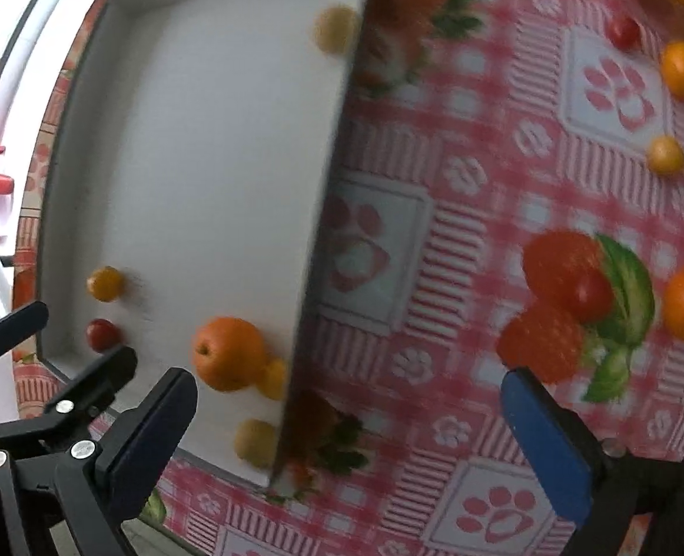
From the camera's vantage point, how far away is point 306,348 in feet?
0.621

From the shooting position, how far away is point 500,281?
0.535ft

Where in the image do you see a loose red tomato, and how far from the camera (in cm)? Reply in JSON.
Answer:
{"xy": [592, 293], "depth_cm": 13.6}

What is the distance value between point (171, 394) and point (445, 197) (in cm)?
14.4

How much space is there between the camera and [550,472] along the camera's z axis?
71 millimetres

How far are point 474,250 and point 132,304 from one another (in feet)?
0.700

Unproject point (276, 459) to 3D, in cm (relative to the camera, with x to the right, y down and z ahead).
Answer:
(-3.3, 9.1, 16.4)

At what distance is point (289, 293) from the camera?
0.615ft

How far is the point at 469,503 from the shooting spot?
171 mm

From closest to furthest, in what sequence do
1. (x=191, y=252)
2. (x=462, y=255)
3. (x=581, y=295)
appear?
(x=581, y=295), (x=462, y=255), (x=191, y=252)

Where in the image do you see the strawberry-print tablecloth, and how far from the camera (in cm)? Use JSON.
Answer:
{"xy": [474, 243], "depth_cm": 16.5}

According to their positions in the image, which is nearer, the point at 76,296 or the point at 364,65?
the point at 364,65

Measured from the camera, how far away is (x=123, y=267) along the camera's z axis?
21.5 centimetres

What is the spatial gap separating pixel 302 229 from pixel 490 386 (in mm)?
125

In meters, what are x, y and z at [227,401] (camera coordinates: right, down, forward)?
(-0.068, 0.074, 0.200)

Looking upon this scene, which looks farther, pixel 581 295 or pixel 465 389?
pixel 465 389

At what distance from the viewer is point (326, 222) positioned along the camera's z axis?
0.599ft

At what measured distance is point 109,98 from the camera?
0.705ft

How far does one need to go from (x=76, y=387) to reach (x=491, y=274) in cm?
19.4
